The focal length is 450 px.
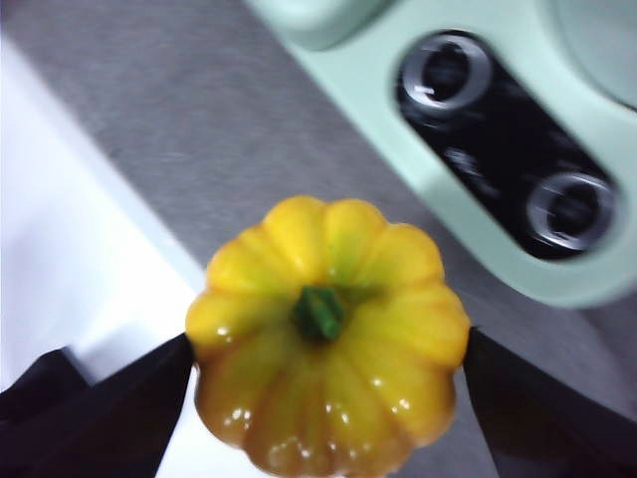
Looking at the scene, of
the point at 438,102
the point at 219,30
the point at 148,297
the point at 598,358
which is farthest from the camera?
the point at 148,297

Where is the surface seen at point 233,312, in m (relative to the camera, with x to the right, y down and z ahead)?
(-0.024, 0.019, 0.115)

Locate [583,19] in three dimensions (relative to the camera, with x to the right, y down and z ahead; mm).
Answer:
(104, -88, 182)

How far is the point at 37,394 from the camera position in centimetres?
32.2

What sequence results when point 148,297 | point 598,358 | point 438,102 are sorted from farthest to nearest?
point 148,297 → point 598,358 → point 438,102

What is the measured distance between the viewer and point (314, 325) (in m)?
0.111

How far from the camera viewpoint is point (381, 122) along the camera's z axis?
0.233 meters

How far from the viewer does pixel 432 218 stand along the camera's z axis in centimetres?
28.5

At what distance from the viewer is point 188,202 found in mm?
319

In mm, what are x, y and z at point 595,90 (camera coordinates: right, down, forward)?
(126, -69, 211)

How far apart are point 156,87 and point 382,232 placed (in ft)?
0.845

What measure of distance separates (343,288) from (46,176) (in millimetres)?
315

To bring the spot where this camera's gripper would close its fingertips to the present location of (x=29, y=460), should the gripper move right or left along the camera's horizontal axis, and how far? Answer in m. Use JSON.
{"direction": "left", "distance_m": 0.046}

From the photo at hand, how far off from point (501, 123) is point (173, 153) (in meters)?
0.217

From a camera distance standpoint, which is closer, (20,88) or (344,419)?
(344,419)

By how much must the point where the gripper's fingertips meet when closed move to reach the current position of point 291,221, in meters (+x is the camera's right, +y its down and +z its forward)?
(-0.011, -0.034, 0.003)

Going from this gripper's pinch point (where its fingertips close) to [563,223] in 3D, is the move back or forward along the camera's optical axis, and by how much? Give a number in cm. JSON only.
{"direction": "forward", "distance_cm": 7.8}

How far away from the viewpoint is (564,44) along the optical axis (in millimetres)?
209

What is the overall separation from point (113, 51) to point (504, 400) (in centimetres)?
34.0

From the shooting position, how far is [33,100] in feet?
1.112

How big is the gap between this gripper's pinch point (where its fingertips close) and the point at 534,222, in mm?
132

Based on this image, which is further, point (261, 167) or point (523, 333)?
point (261, 167)

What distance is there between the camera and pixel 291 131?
0.986ft

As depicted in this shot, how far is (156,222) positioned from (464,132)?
0.220 m

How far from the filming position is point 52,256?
1.127 feet

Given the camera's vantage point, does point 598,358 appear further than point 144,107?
No

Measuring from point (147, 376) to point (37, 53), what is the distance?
1.122 ft
